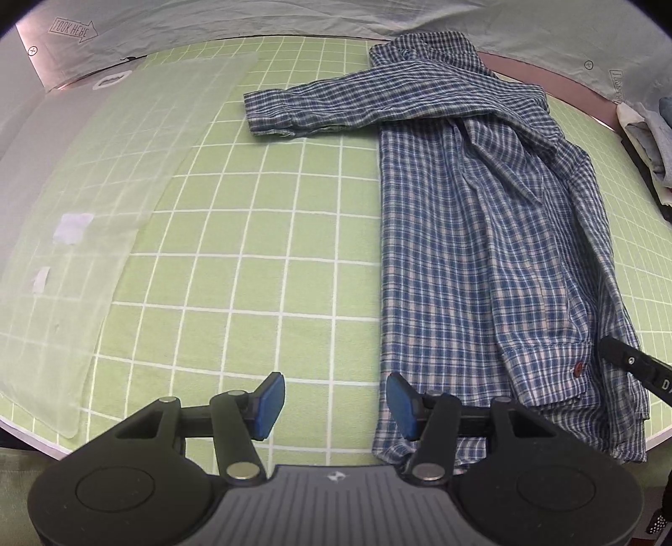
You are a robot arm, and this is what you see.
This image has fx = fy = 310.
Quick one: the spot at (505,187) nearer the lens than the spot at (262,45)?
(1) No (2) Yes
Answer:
2
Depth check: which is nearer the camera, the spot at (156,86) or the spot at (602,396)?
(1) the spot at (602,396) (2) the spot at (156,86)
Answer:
1
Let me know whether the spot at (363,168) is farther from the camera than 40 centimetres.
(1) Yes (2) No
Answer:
2
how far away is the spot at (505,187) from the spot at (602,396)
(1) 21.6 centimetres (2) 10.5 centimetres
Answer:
1
